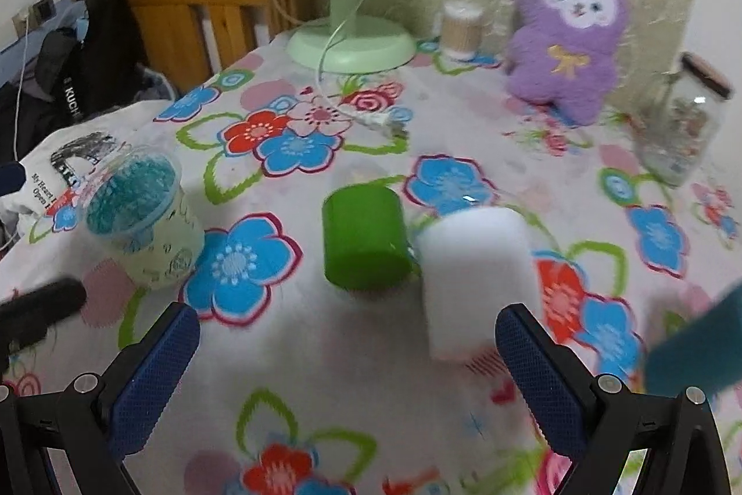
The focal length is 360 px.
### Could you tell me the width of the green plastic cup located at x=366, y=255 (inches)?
1.9 in

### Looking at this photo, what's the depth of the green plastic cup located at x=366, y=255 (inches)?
7.5 in

